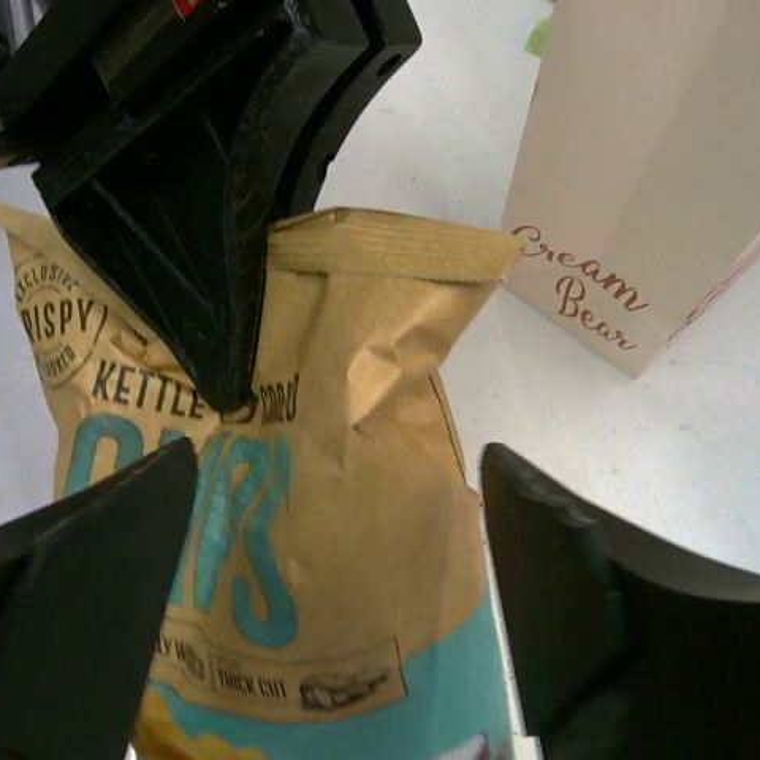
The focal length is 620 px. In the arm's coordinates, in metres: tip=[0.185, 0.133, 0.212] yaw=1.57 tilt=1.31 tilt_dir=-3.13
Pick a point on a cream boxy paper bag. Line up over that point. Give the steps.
Cream boxy paper bag: pixel (691, 122)
Where the gripper would land: (336, 458)
Error right in the image ≈ 0.122 m
Error up in the image ≈ 0.132 m
Image right, in the arm's axes = (cos(yaw), sin(yaw)) = (cos(1.57), sin(1.57)) = (0.001, 1.000)
Image up, in the arm's axes = (-sin(yaw), cos(yaw)) = (-1.000, 0.001)
Move = error right × image right + error up × image up = 0.122 × (0.001, 1.000) + 0.132 × (-1.000, 0.001) = (-0.132, 0.122) m
Goal = tip + move = (0.185, 0.133) + (-0.132, 0.122) = (0.053, 0.255) m
Length of the move = √((-0.132)² + 0.122²) = 0.180 m
Lined up before the move (within 0.02 m)? 0.180 ≥ 0.02, so no
